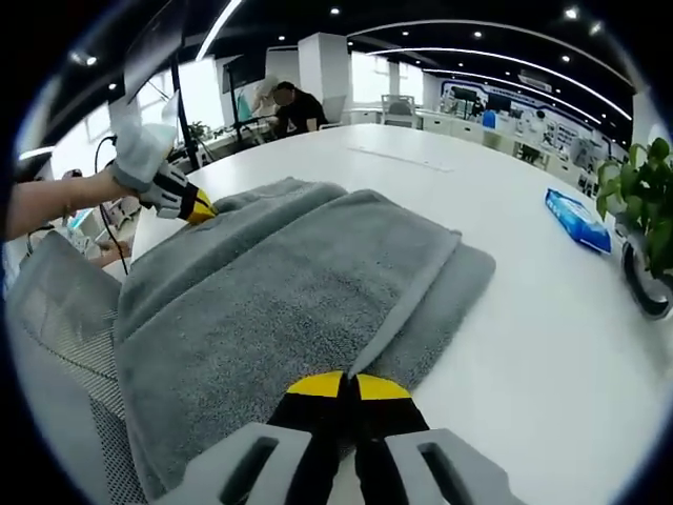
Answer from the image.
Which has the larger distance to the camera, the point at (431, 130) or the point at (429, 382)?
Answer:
the point at (431, 130)
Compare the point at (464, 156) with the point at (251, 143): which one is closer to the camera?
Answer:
the point at (464, 156)
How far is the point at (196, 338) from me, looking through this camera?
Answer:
around 131 mm
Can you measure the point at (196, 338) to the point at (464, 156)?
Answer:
around 726 mm
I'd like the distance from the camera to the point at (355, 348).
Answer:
around 126 mm
